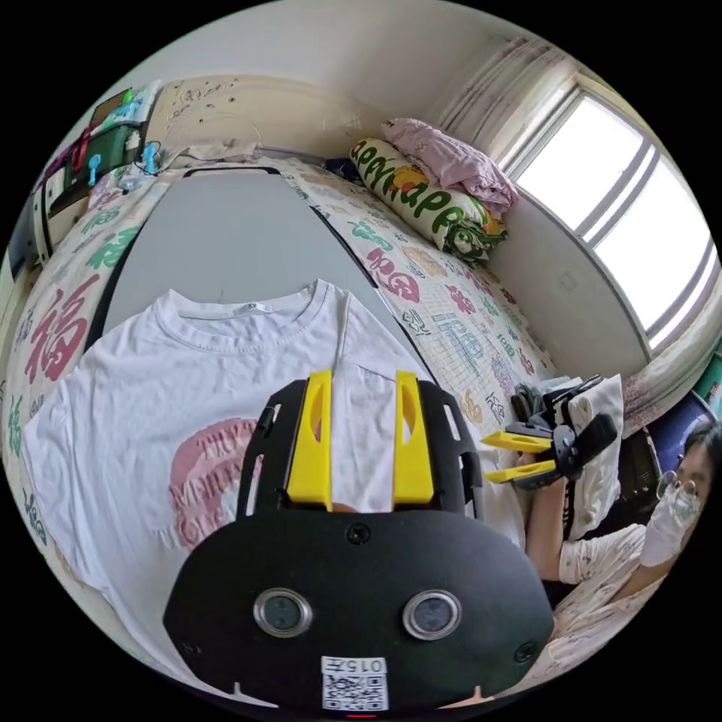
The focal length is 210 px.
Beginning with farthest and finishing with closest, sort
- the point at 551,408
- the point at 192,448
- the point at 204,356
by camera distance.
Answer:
1. the point at 551,408
2. the point at 204,356
3. the point at 192,448

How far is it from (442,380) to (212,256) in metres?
0.59

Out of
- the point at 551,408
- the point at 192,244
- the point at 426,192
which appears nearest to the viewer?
the point at 192,244

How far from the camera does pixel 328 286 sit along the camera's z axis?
427 millimetres

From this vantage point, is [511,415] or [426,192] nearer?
[511,415]

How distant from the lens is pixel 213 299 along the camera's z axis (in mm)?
307

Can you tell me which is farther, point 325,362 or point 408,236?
point 408,236

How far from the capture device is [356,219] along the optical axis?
814 millimetres

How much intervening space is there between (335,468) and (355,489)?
0.04m

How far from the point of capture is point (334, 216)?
729 mm

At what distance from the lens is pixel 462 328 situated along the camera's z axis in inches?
26.06

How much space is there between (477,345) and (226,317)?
710mm

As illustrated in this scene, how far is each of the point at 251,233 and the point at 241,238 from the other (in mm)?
41

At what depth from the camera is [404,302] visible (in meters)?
0.57

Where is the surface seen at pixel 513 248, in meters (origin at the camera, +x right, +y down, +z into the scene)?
(1.151, -0.933, 1.227)

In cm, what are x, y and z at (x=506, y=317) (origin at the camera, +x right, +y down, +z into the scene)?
(83.6, -30.5, 105.4)

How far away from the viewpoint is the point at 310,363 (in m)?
0.32

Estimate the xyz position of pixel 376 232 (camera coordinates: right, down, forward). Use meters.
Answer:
(0.055, -0.610, 0.823)

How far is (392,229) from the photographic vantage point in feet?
3.10

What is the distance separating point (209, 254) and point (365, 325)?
0.39m

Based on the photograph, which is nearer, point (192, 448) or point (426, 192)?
point (192, 448)

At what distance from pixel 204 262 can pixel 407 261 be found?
694 mm

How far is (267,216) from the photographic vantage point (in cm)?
51.6
